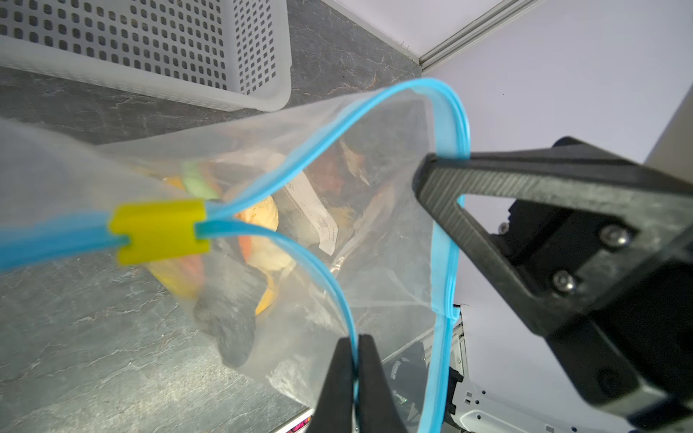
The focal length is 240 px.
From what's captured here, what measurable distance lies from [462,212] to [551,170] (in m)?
0.030

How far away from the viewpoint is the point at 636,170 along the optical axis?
82 mm

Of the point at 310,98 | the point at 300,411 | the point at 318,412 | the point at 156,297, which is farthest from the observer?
the point at 310,98

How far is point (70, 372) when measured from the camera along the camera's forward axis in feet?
0.771

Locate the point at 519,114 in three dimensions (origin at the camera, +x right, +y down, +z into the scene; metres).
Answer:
(0.422, -0.231, 0.610)

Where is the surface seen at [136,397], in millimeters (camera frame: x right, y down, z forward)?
(-232, 187, 263)

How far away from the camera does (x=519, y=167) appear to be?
83 millimetres

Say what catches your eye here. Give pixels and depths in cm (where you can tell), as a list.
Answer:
- yellow slider (159, 232)
- zipper (455, 123): 8.7 cm

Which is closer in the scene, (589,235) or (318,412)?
(318,412)

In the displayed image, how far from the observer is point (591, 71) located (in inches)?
20.31

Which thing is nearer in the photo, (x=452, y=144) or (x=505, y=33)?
(x=452, y=144)

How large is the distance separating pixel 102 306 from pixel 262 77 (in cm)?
30.2

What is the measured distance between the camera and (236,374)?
0.329 metres

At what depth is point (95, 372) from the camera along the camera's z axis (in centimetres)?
24.6

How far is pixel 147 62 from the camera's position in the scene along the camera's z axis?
0.961 feet

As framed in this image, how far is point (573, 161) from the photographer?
8.8cm

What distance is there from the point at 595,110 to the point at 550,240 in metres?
0.640

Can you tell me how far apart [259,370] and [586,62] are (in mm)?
834
